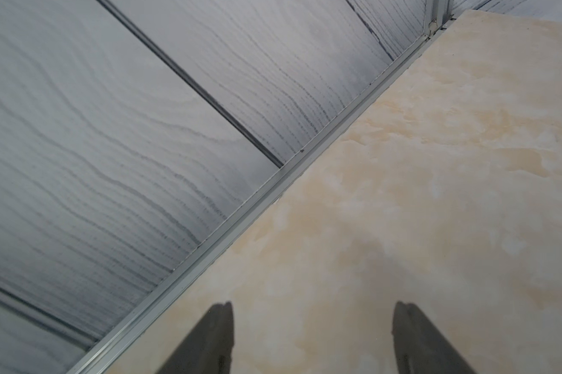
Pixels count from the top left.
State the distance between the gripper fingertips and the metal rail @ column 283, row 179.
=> 19.1 cm away.
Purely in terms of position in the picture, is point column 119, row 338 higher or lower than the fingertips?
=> In the picture, point column 119, row 338 appears lower than the fingertips.
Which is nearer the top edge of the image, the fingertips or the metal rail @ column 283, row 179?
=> The metal rail @ column 283, row 179 is nearer the top of the image than the fingertips.
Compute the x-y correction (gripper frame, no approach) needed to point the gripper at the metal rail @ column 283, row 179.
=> You'd move 2.0 cm left and 6.6 cm down.
